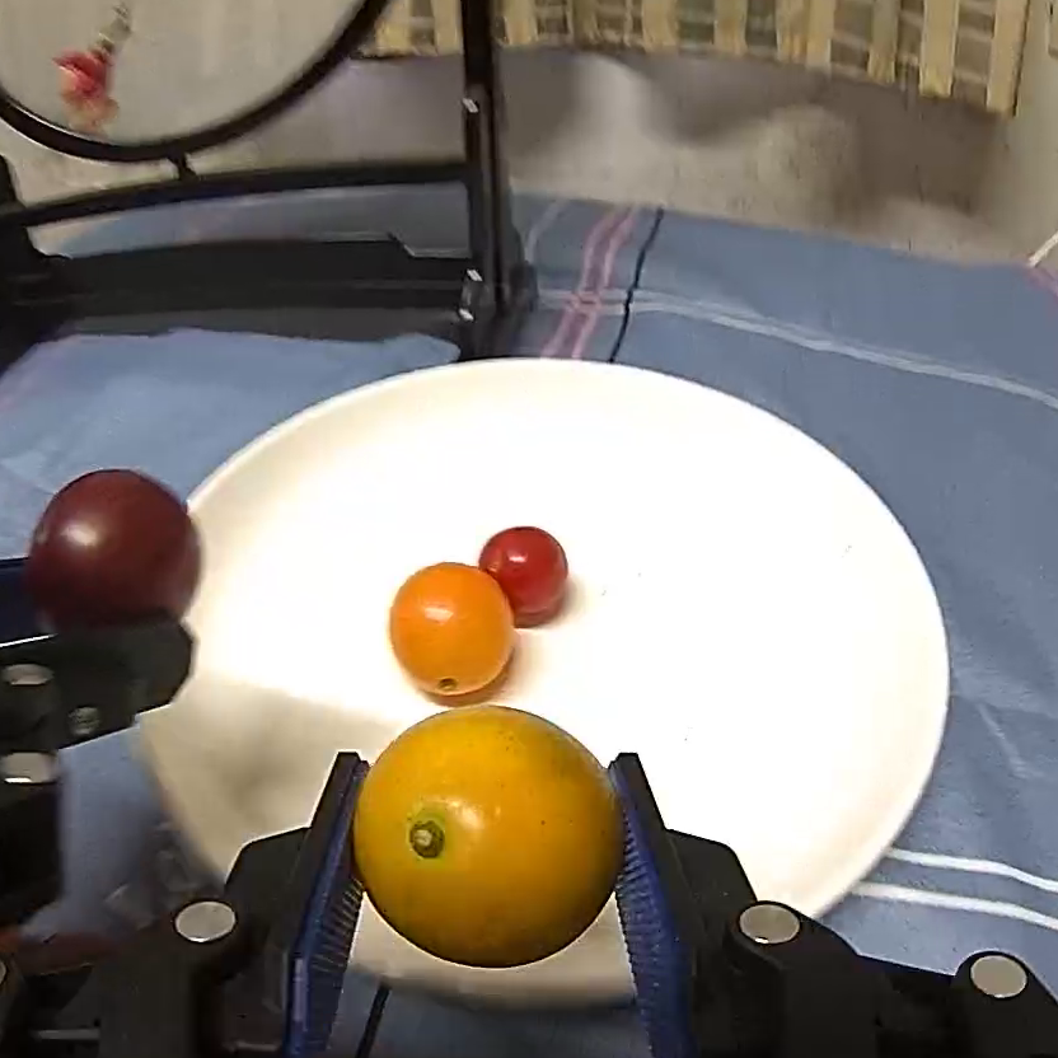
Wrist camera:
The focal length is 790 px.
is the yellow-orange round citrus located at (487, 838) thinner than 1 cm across no
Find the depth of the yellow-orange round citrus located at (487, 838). around 3.4 in
